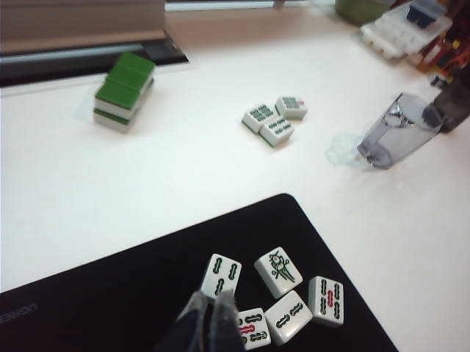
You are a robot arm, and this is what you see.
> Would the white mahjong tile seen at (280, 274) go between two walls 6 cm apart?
yes
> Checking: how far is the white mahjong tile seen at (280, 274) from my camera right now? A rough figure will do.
35 cm or so.
